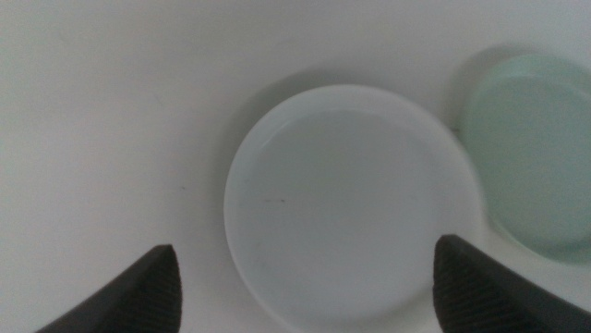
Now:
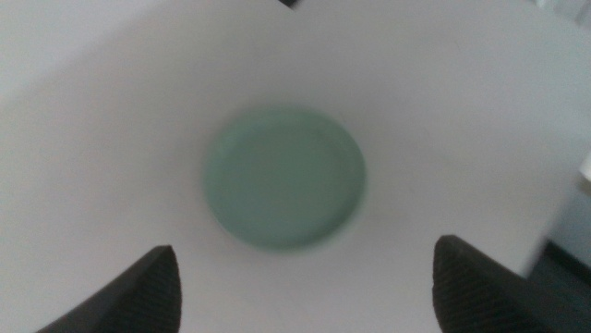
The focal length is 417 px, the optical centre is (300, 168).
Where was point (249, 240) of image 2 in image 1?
[271, 282]
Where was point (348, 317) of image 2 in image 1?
out of view
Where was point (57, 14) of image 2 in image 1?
out of view
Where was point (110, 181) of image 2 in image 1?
[62, 98]
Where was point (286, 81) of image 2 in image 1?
[376, 17]
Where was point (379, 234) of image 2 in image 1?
hidden
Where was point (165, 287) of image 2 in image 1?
on the gripper
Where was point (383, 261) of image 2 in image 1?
out of view
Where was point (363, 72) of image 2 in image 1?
[486, 43]
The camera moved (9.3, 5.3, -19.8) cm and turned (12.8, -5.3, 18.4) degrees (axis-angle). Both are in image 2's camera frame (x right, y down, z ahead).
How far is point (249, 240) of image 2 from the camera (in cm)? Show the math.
Same point in image 1: (271, 282)
Lens distortion: small
Without the rotation = (271, 282) rotated by (-12.8, 5.3, -18.4) degrees = (365, 387)
Disparity in y = 387 − 240 = 147 px
Pixels from centre = 387 − 168 = 219 px
Depth = (focal length × move down − pixels from centre × move ahead) / disparity = (417 × 5.3 − 219 × (-19.8)) / 147 = (2210.1 − (-4336.2)) / 147 = 6546.3 / 147 = 44.5 cm
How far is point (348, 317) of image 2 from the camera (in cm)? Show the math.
Same point in image 1: out of view, so can't triangulate
Estimated depth ≈ 41.4 cm
